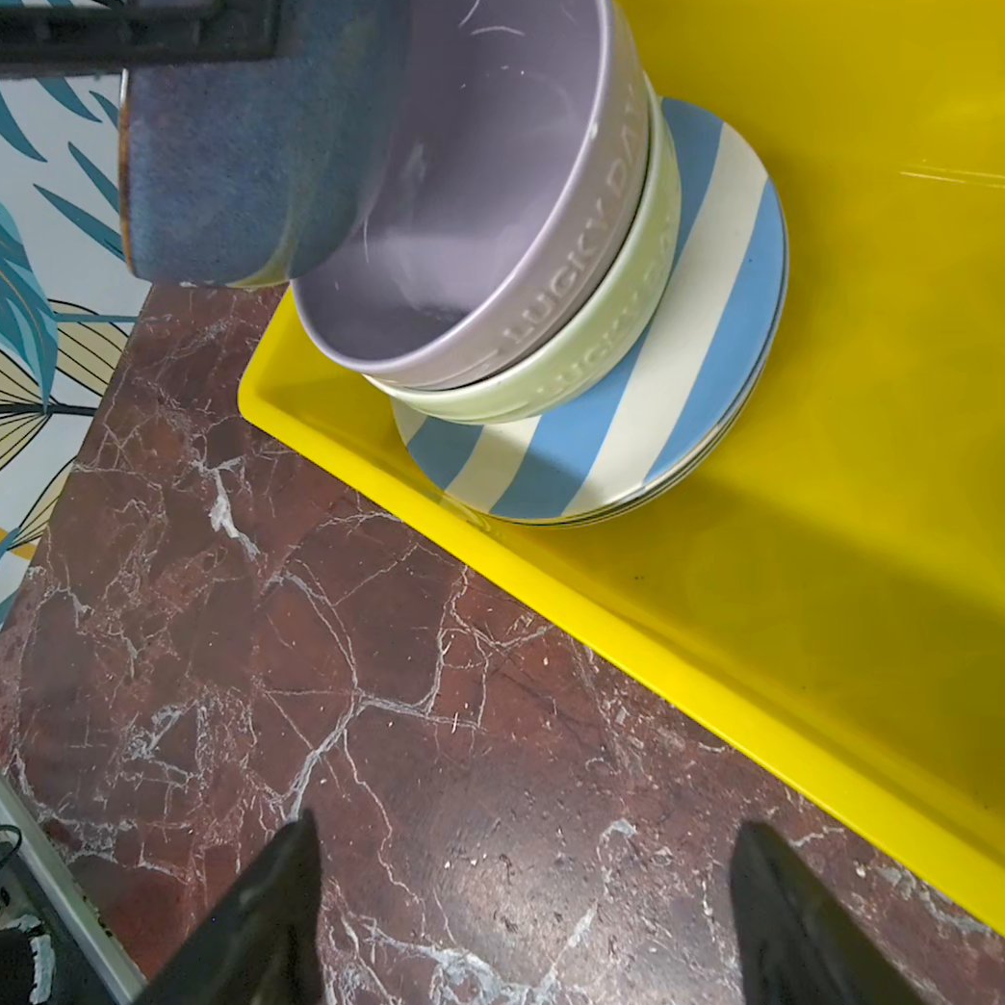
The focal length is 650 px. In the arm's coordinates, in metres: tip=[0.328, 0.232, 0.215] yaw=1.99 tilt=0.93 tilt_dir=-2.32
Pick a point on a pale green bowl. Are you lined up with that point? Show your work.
Pale green bowl: pixel (596, 350)
Where the gripper would land if it went straight down: (744, 784)
Offset right in the image ≈ -0.017 m
Offset up in the image ≈ 0.139 m
Image right, in the arm's axes = (cos(yaw), sin(yaw)) = (cos(1.99), sin(1.99)) = (-0.407, 0.913)
Image up, in the arm's axes = (-sin(yaw), cos(yaw)) = (-0.913, -0.407)
Move = offset right · image right + offset up · image up = -0.017 · (-0.407, 0.913) + 0.139 · (-0.913, -0.407) = (-0.120, -0.072) m
New position = tip + move = (0.328, 0.232) + (-0.120, -0.072) = (0.208, 0.160) m
Length of the move = √((-0.120)² + (-0.072)²) = 0.140 m
Lined up (within 0.02 m)? 0.140 ≥ 0.02, so no
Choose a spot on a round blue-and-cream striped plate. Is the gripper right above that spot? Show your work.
Round blue-and-cream striped plate: pixel (610, 437)
Where the gripper would land if it went straight down: (744, 784)
Offset right in the image ≈ -0.031 m
Offset up in the image ≈ 0.131 m
Image right, in the arm's axes = (cos(yaw), sin(yaw)) = (cos(1.99), sin(1.99)) = (-0.407, 0.913)
Image up, in the arm's axes = (-sin(yaw), cos(yaw)) = (-0.913, -0.407)
Move = offset right · image right + offset up · image up = -0.031 · (-0.407, 0.913) + 0.131 · (-0.913, -0.407) = (-0.107, -0.082) m
New position = tip + move = (0.328, 0.232) + (-0.107, -0.082) = (0.221, 0.150) m
Length of the move = √((-0.107)² + (-0.082)²) = 0.135 m
Lined up (within 0.02 m)? 0.135 ≥ 0.02, so no
